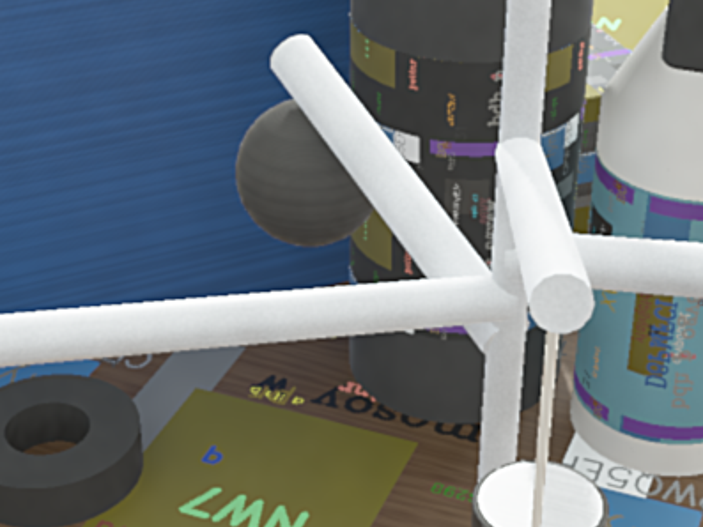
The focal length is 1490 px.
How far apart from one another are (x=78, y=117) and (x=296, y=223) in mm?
197

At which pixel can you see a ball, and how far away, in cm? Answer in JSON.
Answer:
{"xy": [298, 181], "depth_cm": 40.8}

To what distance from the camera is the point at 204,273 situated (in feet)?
2.112

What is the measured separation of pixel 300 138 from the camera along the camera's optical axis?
0.409 metres

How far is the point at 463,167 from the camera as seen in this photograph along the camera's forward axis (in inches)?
20.86

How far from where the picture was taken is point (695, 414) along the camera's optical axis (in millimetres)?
548

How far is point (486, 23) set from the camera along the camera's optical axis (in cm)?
50.1

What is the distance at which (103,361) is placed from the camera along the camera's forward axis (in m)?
0.625

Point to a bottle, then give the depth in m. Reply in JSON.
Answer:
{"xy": [696, 188], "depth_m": 0.499}

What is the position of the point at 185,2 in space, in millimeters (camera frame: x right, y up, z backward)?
(-65, 102, -578)

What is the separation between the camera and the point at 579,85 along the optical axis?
1.766 feet

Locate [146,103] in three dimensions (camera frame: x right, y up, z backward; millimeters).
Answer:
(-82, 64, -592)

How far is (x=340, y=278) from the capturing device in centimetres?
67.7

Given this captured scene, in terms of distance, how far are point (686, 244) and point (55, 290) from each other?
34.2 cm
